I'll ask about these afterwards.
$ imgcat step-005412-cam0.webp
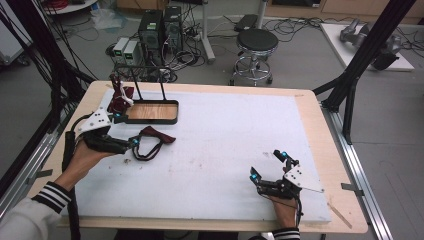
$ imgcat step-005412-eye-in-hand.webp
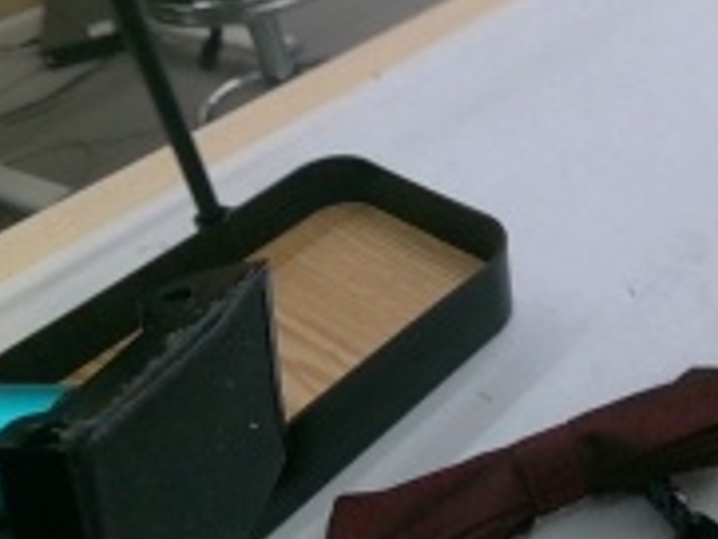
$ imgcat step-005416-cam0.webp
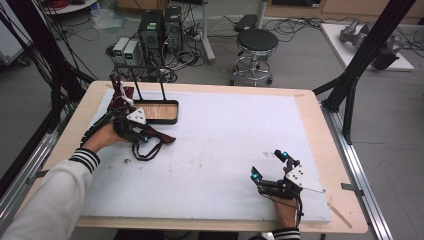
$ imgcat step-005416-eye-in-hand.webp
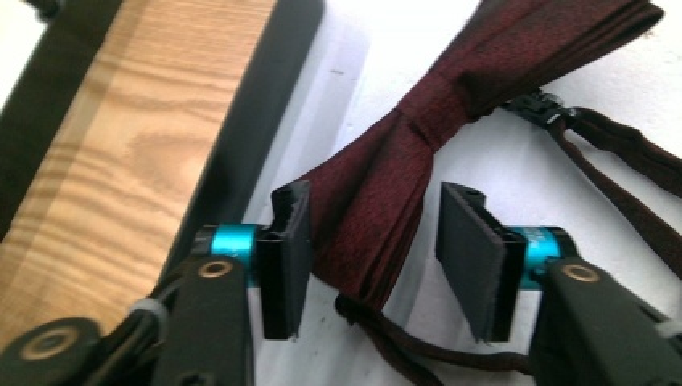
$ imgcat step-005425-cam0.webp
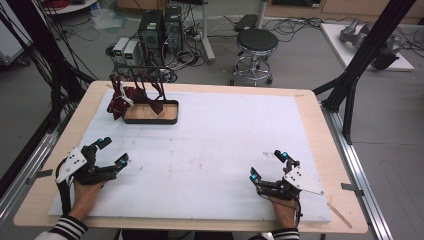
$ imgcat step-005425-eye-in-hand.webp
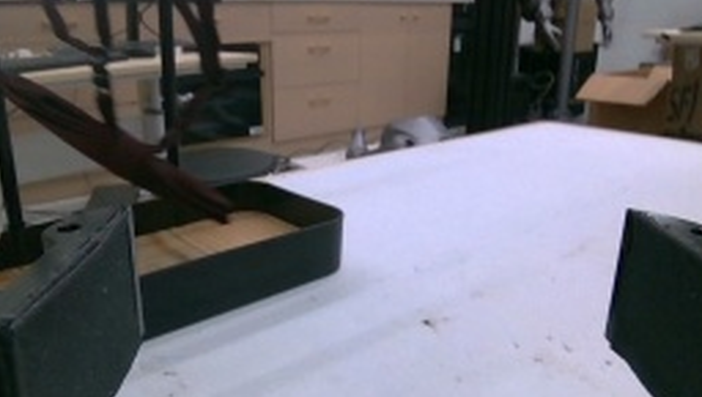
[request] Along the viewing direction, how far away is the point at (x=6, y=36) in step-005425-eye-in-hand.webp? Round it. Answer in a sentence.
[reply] The point at (x=6, y=36) in step-005425-eye-in-hand.webp has a depth from the camera of 215 centimetres.
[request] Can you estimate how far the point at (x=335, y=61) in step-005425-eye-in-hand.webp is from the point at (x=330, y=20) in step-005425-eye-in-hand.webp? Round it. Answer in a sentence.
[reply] The distance separating the point at (x=330, y=20) in step-005425-eye-in-hand.webp and the point at (x=335, y=61) in step-005425-eye-in-hand.webp is roughly 22 centimetres.
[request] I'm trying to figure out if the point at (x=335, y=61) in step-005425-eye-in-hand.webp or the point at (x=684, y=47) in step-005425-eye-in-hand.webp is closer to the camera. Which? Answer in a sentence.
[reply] Between the point at (x=335, y=61) in step-005425-eye-in-hand.webp and the point at (x=684, y=47) in step-005425-eye-in-hand.webp, the lens is nearest to the point at (x=684, y=47) in step-005425-eye-in-hand.webp.
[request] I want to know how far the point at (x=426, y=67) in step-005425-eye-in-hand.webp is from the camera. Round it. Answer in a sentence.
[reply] Measured from the camera, the point at (x=426, y=67) in step-005425-eye-in-hand.webp is 367 centimetres away.
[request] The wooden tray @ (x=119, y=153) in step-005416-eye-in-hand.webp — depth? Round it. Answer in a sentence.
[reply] From the lens, the wooden tray @ (x=119, y=153) in step-005416-eye-in-hand.webp is about 14 centimetres away.
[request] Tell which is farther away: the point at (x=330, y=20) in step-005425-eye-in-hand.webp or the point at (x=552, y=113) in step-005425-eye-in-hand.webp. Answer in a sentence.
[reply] Comparing the point at (x=330, y=20) in step-005425-eye-in-hand.webp with the point at (x=552, y=113) in step-005425-eye-in-hand.webp, the object at greater depth is the point at (x=552, y=113) in step-005425-eye-in-hand.webp.
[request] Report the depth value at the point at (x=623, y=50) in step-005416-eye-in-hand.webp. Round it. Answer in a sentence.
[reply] The point at (x=623, y=50) in step-005416-eye-in-hand.webp has a depth from the camera of 12 centimetres.
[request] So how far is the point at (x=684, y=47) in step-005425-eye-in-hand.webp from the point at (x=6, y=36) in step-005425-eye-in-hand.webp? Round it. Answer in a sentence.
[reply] The straight-line distance between the point at (x=684, y=47) in step-005425-eye-in-hand.webp and the point at (x=6, y=36) in step-005425-eye-in-hand.webp is 244 centimetres.
